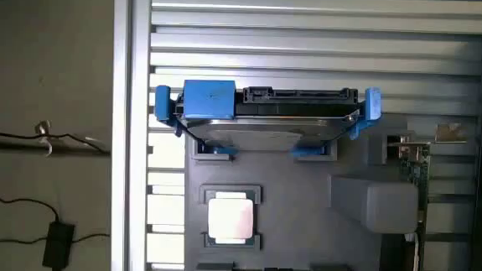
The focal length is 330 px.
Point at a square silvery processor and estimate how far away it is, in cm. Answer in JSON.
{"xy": [230, 214], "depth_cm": 31.2}
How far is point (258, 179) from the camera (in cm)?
32.4
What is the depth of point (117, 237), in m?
0.337
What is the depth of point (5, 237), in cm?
120.2
